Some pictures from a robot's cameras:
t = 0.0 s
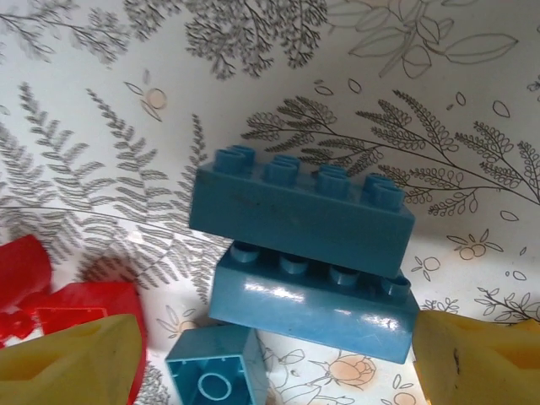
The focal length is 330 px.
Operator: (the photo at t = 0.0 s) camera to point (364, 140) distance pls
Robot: 11.5 cm
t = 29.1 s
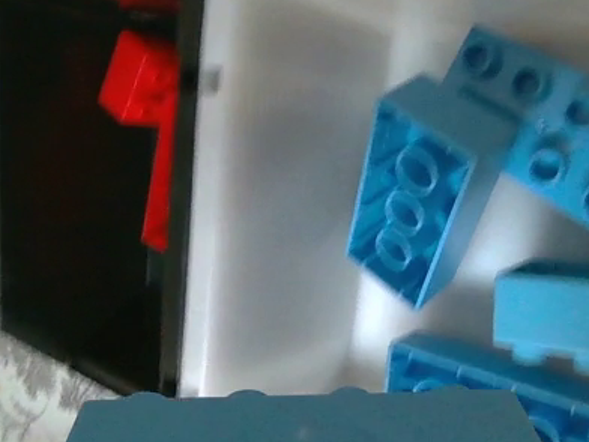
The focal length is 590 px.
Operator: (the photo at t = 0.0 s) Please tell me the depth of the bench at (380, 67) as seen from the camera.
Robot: 10.9 cm
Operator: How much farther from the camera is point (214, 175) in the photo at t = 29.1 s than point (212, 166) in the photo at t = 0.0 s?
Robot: 5.3 cm
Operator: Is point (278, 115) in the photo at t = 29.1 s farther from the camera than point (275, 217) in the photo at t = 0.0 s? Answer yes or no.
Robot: yes
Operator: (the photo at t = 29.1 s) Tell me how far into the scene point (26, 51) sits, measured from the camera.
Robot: 22.6 cm
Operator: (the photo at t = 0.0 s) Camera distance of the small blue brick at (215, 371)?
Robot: 12.6 cm
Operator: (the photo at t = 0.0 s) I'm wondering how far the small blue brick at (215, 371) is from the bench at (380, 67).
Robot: 12.5 cm
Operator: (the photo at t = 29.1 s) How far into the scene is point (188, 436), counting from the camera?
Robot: 7.6 cm
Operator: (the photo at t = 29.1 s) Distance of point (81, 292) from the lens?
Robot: 26.5 cm
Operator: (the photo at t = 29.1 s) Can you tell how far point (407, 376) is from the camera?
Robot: 18.5 cm
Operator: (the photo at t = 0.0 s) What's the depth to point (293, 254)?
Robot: 9.7 cm
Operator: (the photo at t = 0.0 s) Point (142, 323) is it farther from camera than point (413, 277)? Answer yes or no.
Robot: yes
